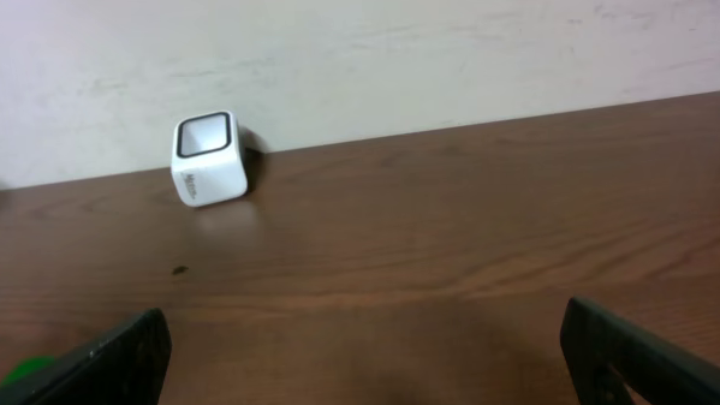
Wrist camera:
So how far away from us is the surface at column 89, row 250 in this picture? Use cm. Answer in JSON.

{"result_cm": 46.5}

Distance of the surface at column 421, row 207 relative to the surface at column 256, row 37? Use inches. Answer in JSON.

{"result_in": 13.1}

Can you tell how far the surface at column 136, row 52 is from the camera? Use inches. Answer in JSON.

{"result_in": 21.7}

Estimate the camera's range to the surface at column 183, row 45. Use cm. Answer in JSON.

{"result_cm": 54.5}

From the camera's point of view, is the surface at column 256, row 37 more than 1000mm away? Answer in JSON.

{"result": false}

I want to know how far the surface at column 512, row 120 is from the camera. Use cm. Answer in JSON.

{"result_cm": 58.5}

